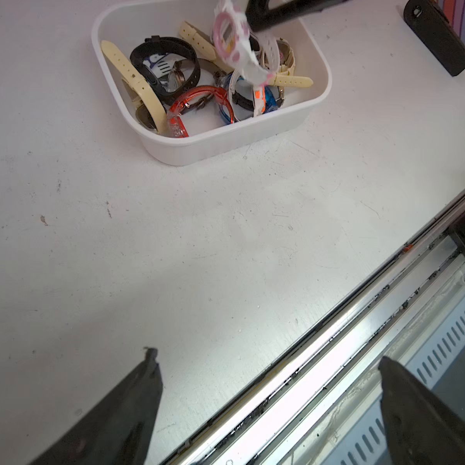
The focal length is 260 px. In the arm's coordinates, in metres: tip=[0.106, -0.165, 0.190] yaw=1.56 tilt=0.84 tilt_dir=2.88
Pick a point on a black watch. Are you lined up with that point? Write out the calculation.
Black watch: at (158, 44)
Going straight down, the gripper lands at: (217, 343)
Error right in the image ≈ -0.088 m
Error up in the image ≈ 0.298 m
Image right, in the arm's axes = (cos(yaw), sin(yaw)) = (cos(1.56), sin(1.56)) = (0.011, 1.000)
Image up, in the arm's axes = (-sin(yaw), cos(yaw)) = (-1.000, 0.011)
Move = error right * image right + error up * image up = -0.088 * (0.011, 1.000) + 0.298 * (-1.000, 0.011) = (-0.299, -0.085) m
New position = tip + move = (0.106, -0.165) + (-0.299, -0.085) = (-0.193, -0.250) m
Length of the move = sqrt((-0.299)^2 + (-0.085)^2) = 0.311 m
Lined up (within 0.02 m)? 0.311 >= 0.02, so no
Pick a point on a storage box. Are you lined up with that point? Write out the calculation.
Storage box: at (127, 23)
Going straight down, the gripper lands at: (217, 343)
Error right in the image ≈ -0.117 m
Error up in the image ≈ 0.298 m
Image right, in the arm's axes = (cos(yaw), sin(yaw)) = (cos(1.56), sin(1.56)) = (0.011, 1.000)
Image up, in the arm's axes = (-sin(yaw), cos(yaw)) = (-1.000, 0.011)
Move = error right * image right + error up * image up = -0.117 * (0.011, 1.000) + 0.298 * (-1.000, 0.011) = (-0.299, -0.114) m
New position = tip + move = (0.106, -0.165) + (-0.299, -0.114) = (-0.193, -0.279) m
Length of the move = sqrt((-0.299)^2 + (-0.114)^2) = 0.320 m
Lined up (within 0.02 m)? 0.320 >= 0.02, so no
